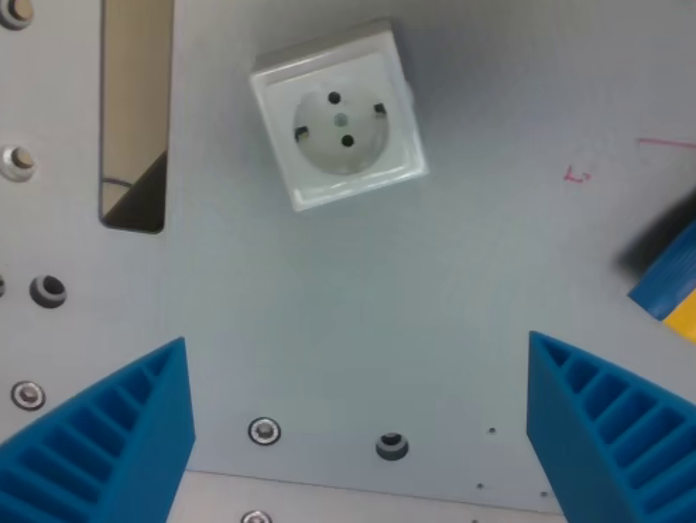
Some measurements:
depth at pixel (604, 208):
42.0 cm
lens-to-pixel (441, 509) distance:
48.0 cm
camera-nearest of pixel (259, 77) and pixel (429, 231):
Pixel (259, 77)
3D dist pixel (259, 77) to pixel (469, 154):
11.3 cm
camera range to pixel (147, 130):
40.7 cm
